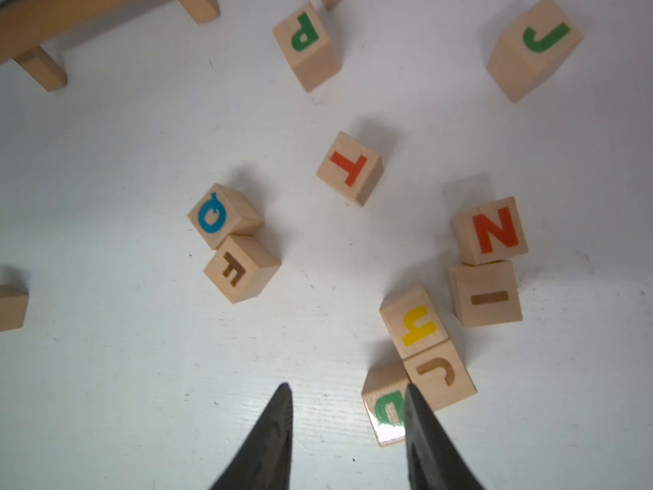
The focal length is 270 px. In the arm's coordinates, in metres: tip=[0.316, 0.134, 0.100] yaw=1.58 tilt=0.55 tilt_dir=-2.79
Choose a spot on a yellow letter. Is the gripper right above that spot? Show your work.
Yellow letter: at (416, 324)
Spot straight below the gripper: (377, 332)
Error right in the image ≈ 0.024 m
Error up in the image ≈ 0.013 m
Image right, in the arm's axes = (cos(yaw), sin(yaw)) = (cos(1.58), sin(1.58)) = (-0.009, 1.000)
Image up, in the arm's axes = (-sin(yaw), cos(yaw)) = (-1.000, -0.009)
Move = error right × image right + error up × image up = 0.024 × (-0.009, 1.000) + 0.013 × (-1.000, -0.009) = (-0.013, 0.024) m
Target = tip + move = (0.316, 0.134) + (-0.013, 0.024) = (0.303, 0.158) m
Distance to move = √((-0.013)² + 0.024²) = 0.027 m
Lined up (within 0.02 m)? 0.027 ≥ 0.02, so no
